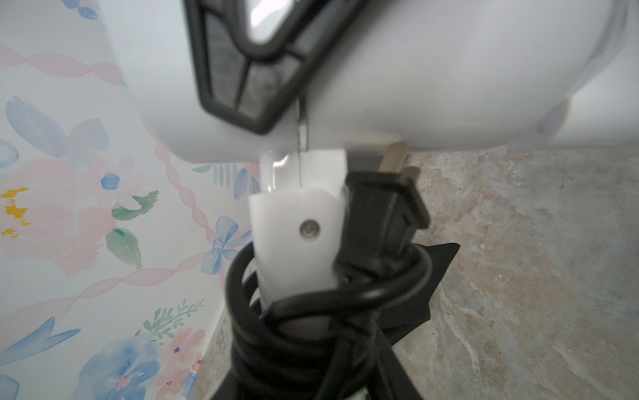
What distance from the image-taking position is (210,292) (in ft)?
1.87

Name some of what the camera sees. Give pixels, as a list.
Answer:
- boxy plug (384, 203)

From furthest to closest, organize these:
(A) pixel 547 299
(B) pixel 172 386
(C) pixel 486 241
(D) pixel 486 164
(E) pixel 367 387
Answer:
(B) pixel 172 386
(D) pixel 486 164
(C) pixel 486 241
(A) pixel 547 299
(E) pixel 367 387

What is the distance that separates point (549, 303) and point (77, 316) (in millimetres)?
719

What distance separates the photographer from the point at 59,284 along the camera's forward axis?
38.7cm

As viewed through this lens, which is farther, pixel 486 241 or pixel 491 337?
pixel 486 241

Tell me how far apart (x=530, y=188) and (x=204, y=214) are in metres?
0.62

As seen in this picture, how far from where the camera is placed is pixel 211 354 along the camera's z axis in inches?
21.11

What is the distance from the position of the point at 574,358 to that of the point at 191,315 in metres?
0.65

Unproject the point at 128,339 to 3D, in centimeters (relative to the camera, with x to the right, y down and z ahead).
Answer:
(-38.1, 25.9, 45.7)

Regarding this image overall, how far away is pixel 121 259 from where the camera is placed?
0.45 meters

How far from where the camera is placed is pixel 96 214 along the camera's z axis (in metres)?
0.42

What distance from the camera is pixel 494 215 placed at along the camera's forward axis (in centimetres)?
32.2

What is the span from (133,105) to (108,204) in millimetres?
190

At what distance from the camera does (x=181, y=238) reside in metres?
0.52

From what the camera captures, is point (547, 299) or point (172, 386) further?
point (172, 386)

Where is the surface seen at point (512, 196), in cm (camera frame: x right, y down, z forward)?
(28.2, -1.0, 31.9)

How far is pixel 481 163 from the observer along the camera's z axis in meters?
0.36
